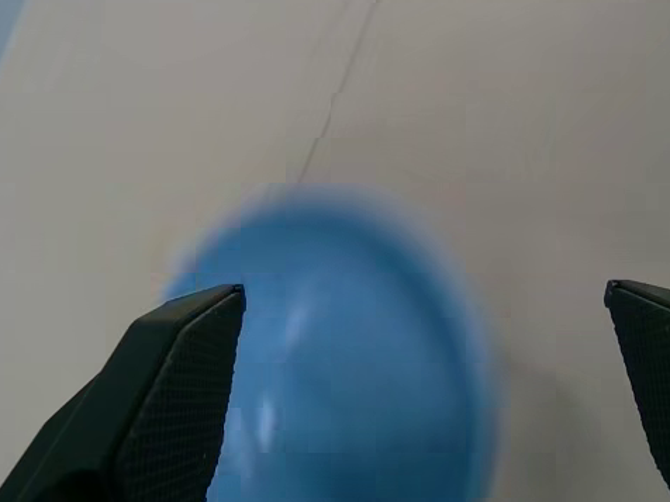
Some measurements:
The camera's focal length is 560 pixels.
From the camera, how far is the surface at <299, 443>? About 19.4 centimeters
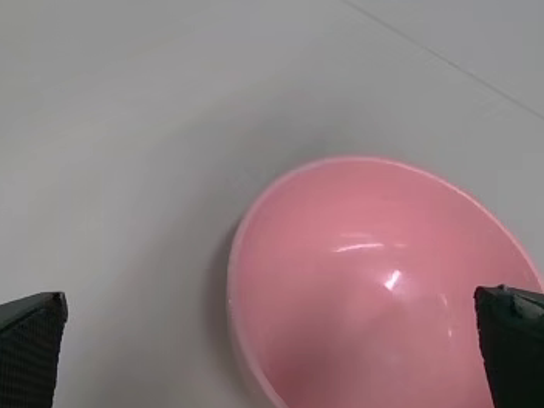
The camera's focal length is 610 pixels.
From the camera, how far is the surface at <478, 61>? About 42.9 centimeters
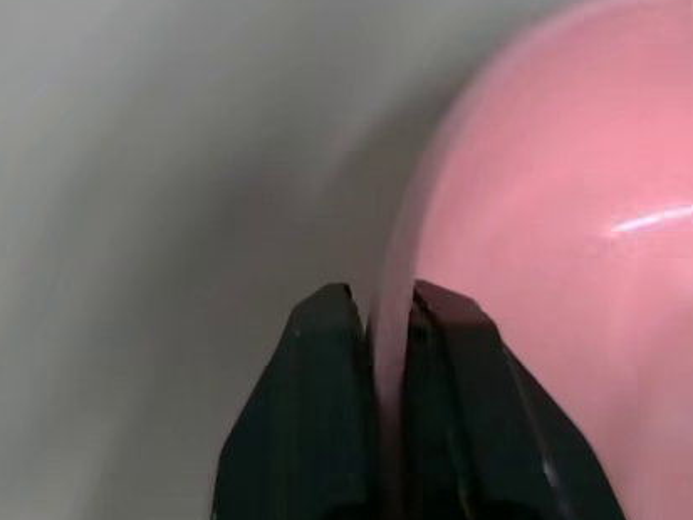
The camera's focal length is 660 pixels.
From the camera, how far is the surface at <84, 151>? About 13.5 centimeters
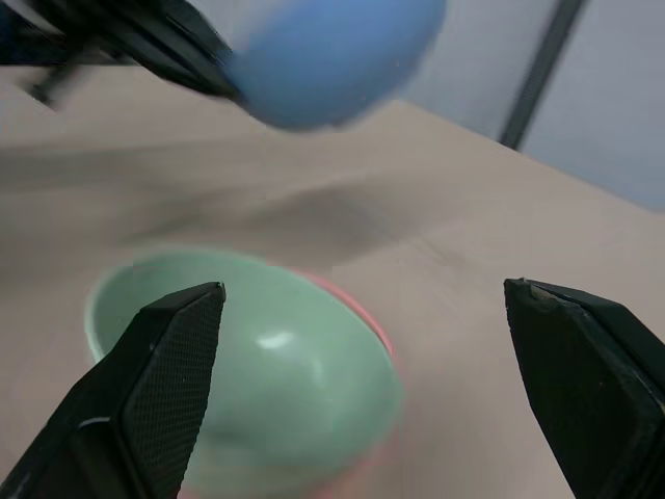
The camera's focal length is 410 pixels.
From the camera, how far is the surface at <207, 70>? About 20.0 centimeters
